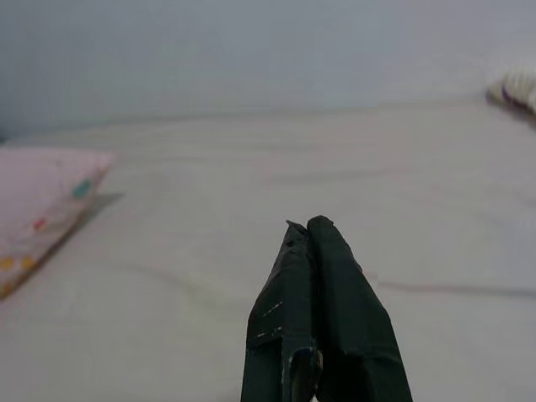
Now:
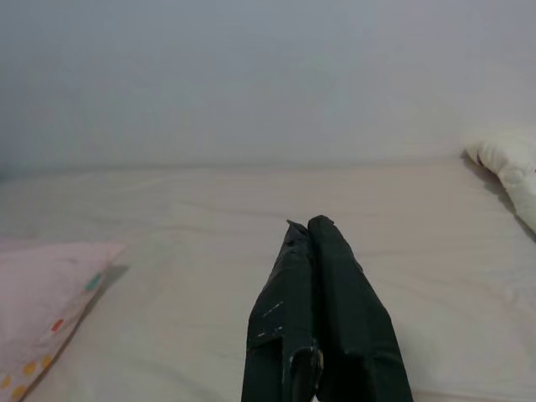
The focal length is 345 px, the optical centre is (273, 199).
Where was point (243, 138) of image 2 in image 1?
[249, 80]
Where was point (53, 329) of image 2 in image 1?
[34, 228]
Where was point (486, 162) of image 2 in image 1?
[513, 91]
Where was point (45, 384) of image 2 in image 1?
[25, 288]
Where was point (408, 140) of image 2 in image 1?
[424, 78]
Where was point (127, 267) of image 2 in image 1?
[122, 194]
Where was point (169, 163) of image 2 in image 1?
[174, 111]
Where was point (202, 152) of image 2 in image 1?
[207, 97]
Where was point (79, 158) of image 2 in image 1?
[83, 108]
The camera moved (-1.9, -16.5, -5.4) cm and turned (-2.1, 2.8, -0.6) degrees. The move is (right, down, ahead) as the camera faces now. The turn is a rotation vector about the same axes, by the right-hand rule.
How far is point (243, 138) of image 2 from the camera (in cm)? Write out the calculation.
In image 1: (249, 80)
Lens distortion: small
Without the rotation = (249, 80) rotated by (2.1, -2.8, 0.6) degrees = (233, 65)
Parallax in y = 65 - 138 = -73 px
Pixels from centre = 65 - 199 = -134 px
Depth = (focal length · move down - pixels from centre · move ahead) / parallax = (345 · (-16.5) - (-134) · (-5.4)) / (-73) = (-5692.5 - 723.6) / (-73) = -6416.1 / (-73) = 87.9 cm
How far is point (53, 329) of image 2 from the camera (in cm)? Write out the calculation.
In image 1: (34, 228)
Lens distortion: small
Without the rotation = (34, 228) rotated by (2.1, -2.8, 0.6) degrees = (9, 213)
Parallax in y = 213 - 329 = -116 px
Pixels from centre = 213 - 199 = 14 px
Depth = (focal length · move down - pixels from centre · move ahead) / parallax = (345 · (-16.5) - 14 · (-5.4)) / (-116) = (-5692.5 - (-75.6)) / (-116) = -5616.9 / (-116) = 48.4 cm
